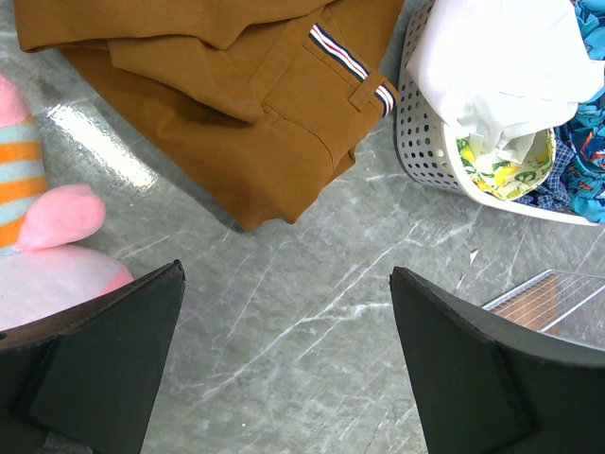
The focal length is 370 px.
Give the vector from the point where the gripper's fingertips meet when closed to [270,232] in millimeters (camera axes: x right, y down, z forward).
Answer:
(-20, -15, 168)

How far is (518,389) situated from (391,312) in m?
0.345

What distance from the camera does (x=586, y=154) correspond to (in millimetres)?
386

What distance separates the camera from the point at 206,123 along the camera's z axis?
22.2cm

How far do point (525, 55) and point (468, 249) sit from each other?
236 mm

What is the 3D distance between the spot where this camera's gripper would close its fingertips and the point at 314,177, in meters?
0.106

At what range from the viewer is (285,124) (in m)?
0.244

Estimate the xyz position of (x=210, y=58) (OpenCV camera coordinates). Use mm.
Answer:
(-51, -95, 205)

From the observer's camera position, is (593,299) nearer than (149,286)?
No

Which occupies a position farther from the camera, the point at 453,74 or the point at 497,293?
the point at 497,293

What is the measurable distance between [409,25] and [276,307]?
0.310 meters

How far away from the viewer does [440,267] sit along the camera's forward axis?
431 millimetres

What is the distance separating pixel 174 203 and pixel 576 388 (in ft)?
0.868

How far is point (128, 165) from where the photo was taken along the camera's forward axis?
258 millimetres

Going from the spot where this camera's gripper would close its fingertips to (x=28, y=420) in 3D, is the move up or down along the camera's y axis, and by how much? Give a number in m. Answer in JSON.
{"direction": "down", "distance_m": 0.017}

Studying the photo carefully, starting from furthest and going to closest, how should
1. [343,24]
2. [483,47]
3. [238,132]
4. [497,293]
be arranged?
1. [497,293]
2. [343,24]
3. [483,47]
4. [238,132]

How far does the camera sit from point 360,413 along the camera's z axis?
381 mm

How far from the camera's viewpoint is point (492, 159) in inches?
13.54

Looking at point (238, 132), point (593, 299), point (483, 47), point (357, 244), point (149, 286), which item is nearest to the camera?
point (149, 286)

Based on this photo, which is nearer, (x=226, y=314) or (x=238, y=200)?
(x=238, y=200)

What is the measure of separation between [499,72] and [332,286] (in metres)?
0.229

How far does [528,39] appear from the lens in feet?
0.941

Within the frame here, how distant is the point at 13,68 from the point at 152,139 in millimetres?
95

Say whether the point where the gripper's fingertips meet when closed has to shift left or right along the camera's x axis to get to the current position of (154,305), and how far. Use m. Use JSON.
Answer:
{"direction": "left", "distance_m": 0.042}

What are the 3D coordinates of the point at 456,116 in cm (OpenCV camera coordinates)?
(12.6, -9.2, 29.9)

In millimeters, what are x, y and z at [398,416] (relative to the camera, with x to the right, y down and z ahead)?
(109, 209, 410)

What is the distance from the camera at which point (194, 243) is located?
0.285 metres
